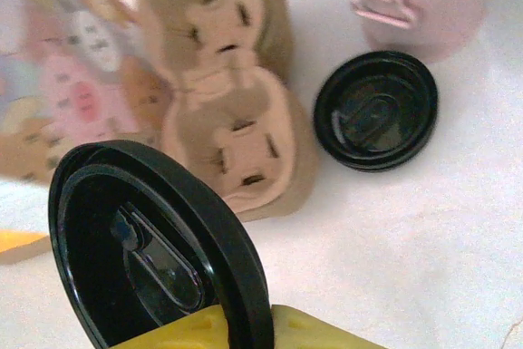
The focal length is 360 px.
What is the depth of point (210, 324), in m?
0.081
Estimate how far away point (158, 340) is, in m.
0.072
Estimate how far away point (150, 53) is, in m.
0.293
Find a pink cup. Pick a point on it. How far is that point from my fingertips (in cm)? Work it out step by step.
Where the fingertips would meet: pixel (251, 324), depth ≈ 9.4 cm
Pink cup: pixel (426, 19), depth ≈ 22.6 cm
Ahead = object depth - fingertip depth = 22.6 - 9.4 = 13.2 cm
Right of the fingertips ≈ 11.4 cm
Down from the fingertips ≈ -14.7 cm
Distance = √(ahead² + right² + down²) = √(13.2² + 11.4² + (-14.7)²) = 22.8 cm
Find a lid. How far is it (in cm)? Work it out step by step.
Location: (376, 106)
Edges: (314, 111), (436, 111)
Span in the image = 436 - 314 = 122 px
Real span ≈ 8.7 cm
Distance = focal length · real span / span in the image = 360 · 8.7 / 122 = 25.7 cm
